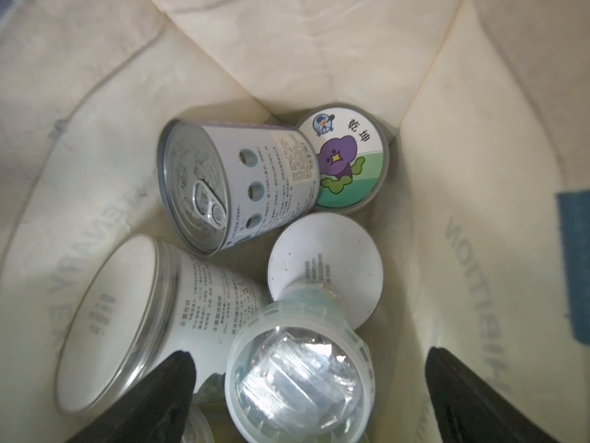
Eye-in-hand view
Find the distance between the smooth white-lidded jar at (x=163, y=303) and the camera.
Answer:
About 0.126 m
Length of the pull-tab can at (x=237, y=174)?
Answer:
About 0.107 m
